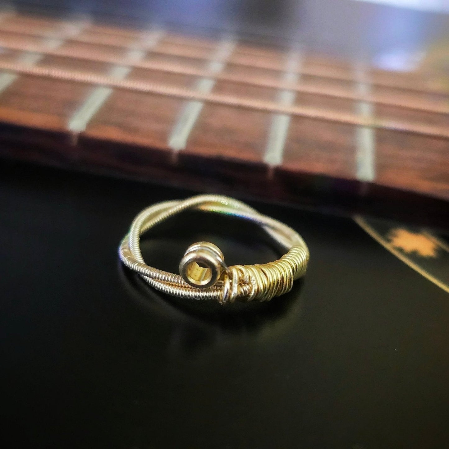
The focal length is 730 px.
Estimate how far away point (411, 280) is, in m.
0.09
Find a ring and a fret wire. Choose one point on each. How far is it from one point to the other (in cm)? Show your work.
Ring: at (211, 259), depth ≈ 7.8 cm
Fret wire: at (364, 130), depth ≈ 10.8 cm
Gap in the image plane ≈ 2.8 cm
Depth gap = 10.8 - 7.8 = 3.0 cm
Distance = √(gap in the image plane² + depth gap²) = √(2.8² + 3.0²) = 4.1 cm
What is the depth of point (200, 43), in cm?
13.8
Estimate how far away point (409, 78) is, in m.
0.13
